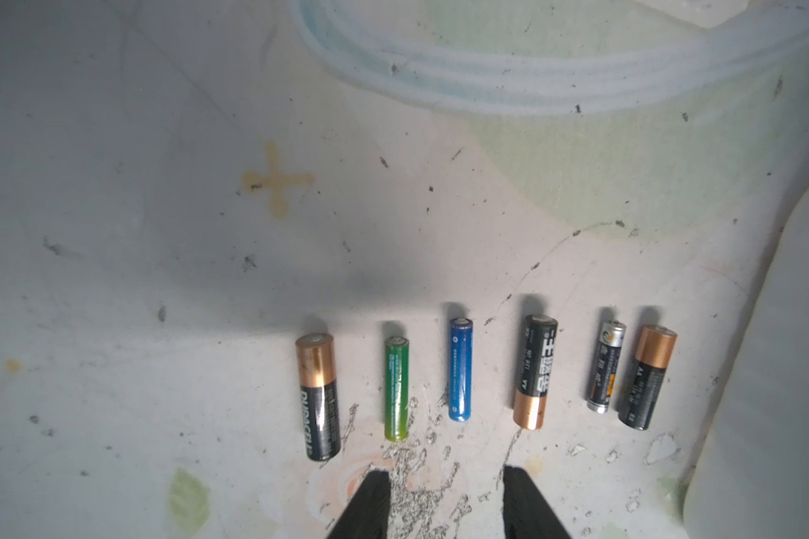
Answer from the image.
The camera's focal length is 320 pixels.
[request] Q: how far are the fingertips from the black copper-ended battery at <533, 384>? Answer in cm.
[reply] 6.1 cm
